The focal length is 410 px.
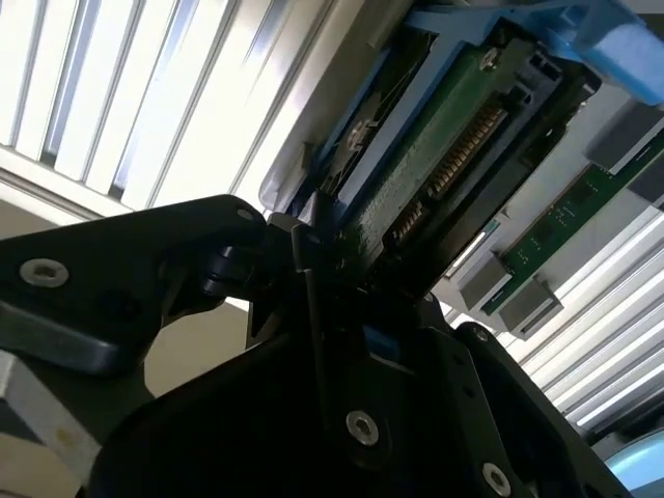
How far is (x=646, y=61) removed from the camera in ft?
0.252

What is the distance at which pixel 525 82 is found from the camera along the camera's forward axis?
0.091 metres

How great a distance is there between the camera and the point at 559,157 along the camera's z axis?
225 millimetres

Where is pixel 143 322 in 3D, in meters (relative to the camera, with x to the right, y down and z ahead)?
(-0.032, 0.013, 0.070)

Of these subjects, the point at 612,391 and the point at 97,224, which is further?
the point at 612,391

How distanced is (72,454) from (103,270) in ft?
0.100

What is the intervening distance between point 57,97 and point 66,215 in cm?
7.5

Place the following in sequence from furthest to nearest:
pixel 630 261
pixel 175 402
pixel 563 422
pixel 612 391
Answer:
1. pixel 612 391
2. pixel 630 261
3. pixel 563 422
4. pixel 175 402

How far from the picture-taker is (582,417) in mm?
357

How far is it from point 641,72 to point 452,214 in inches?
1.84

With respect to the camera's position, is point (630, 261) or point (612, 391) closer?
point (630, 261)

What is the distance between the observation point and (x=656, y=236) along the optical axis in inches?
10.20

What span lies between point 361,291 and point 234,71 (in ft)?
0.513

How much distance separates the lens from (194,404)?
0.065 m

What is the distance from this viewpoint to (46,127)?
0.230 meters

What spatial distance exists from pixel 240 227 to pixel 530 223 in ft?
0.666

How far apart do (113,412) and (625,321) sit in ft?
1.127

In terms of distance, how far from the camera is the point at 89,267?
2.91 inches

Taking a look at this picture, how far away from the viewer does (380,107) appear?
0.153 metres

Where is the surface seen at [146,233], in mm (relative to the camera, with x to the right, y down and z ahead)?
(-39, -3, 87)

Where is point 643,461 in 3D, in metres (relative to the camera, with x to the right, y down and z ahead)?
(0.248, 0.169, 0.322)

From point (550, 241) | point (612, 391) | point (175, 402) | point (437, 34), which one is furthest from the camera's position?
point (612, 391)

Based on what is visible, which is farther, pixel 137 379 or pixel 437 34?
pixel 437 34
